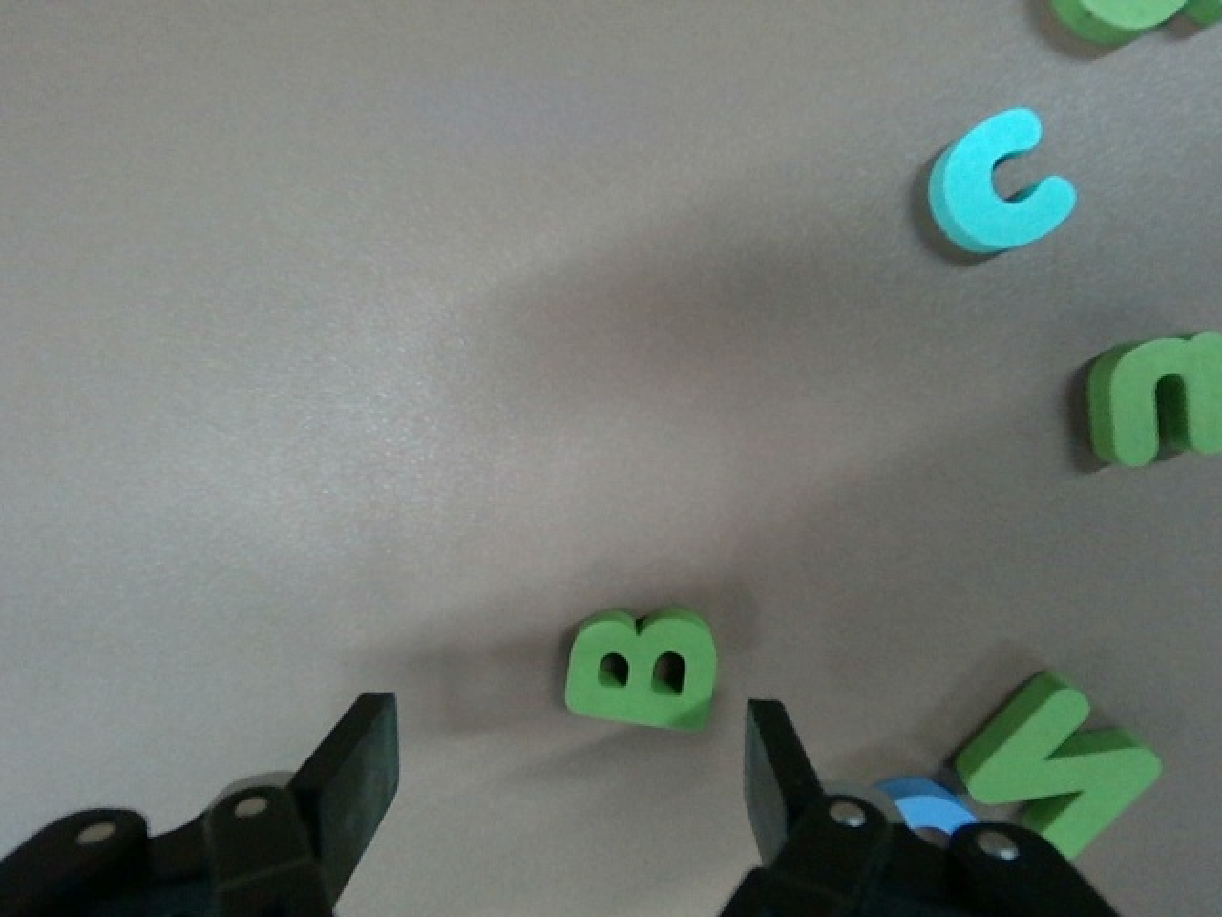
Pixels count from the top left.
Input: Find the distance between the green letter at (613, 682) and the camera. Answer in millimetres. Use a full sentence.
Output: From the viewpoint of this photo, the green letter at (613, 682) is 161 mm away.
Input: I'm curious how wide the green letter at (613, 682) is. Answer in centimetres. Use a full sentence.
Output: The width across the green letter at (613, 682) works out to 3.1 cm.
